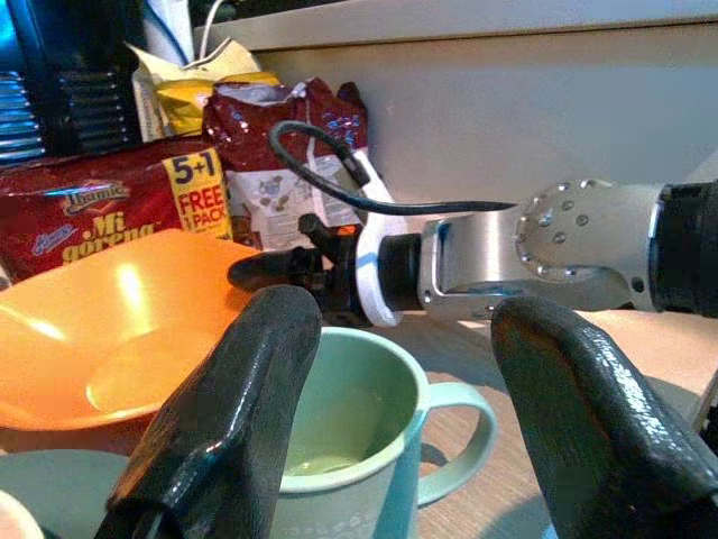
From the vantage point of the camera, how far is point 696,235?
17.8cm

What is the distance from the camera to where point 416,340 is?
1.073 feet

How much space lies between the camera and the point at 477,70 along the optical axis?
15.36 inches

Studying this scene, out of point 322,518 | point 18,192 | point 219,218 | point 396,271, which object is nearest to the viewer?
point 322,518

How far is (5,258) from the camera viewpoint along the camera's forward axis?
33.7cm

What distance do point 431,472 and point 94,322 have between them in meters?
0.25

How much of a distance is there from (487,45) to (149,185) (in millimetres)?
304

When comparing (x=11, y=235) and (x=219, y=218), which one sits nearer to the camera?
(x=11, y=235)

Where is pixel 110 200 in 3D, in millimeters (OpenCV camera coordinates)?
(-199, -53, 359)

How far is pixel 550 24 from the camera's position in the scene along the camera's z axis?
1.027ft

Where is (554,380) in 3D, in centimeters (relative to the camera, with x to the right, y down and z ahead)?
(3.2, 1.8, 7.4)

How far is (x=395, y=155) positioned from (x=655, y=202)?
33.0 cm

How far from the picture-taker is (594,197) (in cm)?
20.9

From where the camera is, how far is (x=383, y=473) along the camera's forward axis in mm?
141

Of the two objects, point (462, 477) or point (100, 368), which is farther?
point (100, 368)

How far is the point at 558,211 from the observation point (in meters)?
0.22

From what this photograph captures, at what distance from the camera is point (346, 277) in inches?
10.56

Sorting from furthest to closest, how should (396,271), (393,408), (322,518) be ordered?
(396,271)
(393,408)
(322,518)

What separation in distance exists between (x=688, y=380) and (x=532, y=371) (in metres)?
0.27

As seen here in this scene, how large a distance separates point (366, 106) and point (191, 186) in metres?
0.21

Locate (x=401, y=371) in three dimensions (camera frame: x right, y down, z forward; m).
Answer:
(0.016, 0.042, 0.186)

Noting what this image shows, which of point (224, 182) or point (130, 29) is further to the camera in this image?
point (130, 29)

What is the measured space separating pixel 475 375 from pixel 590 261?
0.12 m
